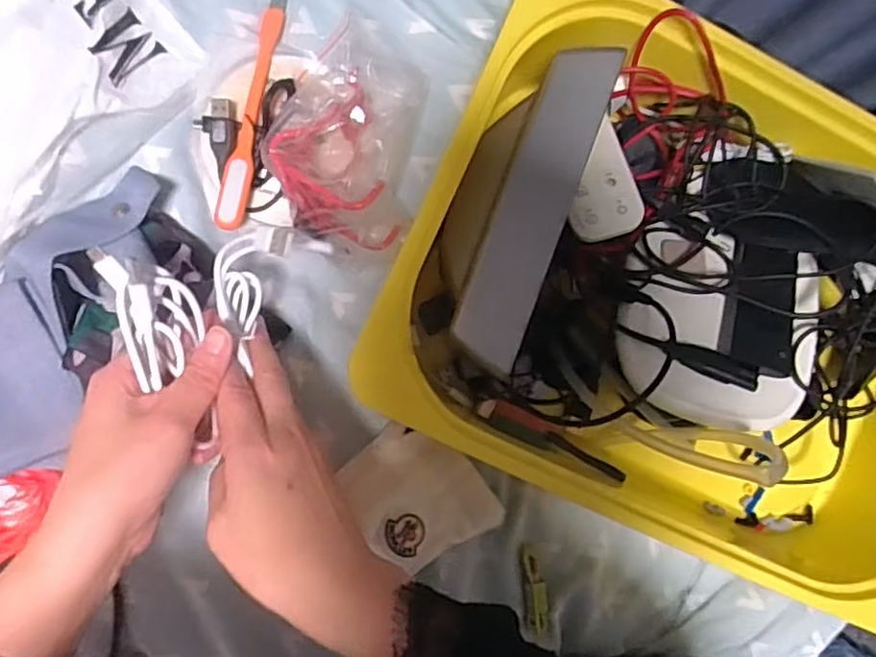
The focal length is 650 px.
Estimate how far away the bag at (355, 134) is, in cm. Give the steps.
Edge pixels: (351, 15), (351, 253)
Actual size ≈ 15.2 cm
Apparent size = 253 - 15 = 238 px
Depth = focal length · actual size / apparent size = 650 · 15.2 / 238 = 41.5 cm
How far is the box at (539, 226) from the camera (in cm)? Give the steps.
Edge pixels: (589, 49), (476, 359)
Actual size ≈ 19.8 cm
Apparent size = √((589 - 476)² + (359 - 49)²) = 330 px
Depth = focal length · actual size / apparent size = 650 · 19.8 / 330 = 39.0 cm
